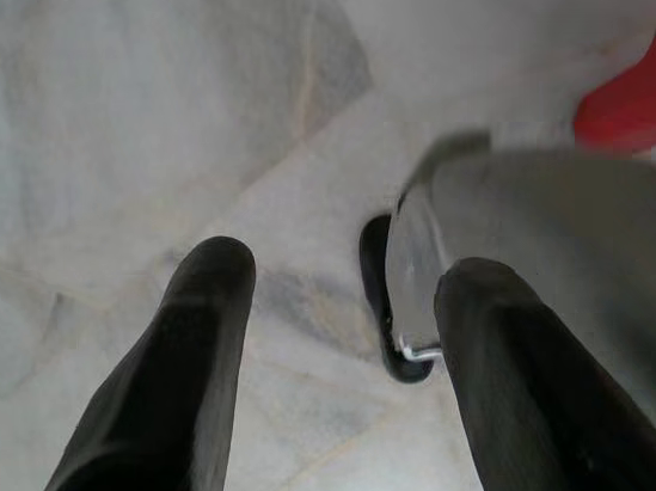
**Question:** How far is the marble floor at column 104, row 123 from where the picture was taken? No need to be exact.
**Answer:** 61 centimetres

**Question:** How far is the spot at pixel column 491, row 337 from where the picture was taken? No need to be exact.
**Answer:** 8 centimetres

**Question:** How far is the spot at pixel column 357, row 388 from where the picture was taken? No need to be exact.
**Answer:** 61 centimetres

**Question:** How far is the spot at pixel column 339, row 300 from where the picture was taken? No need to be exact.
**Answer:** 60 centimetres

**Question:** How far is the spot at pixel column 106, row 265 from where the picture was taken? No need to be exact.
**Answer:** 62 centimetres

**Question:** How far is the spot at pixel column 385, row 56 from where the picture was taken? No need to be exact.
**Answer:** 58 centimetres

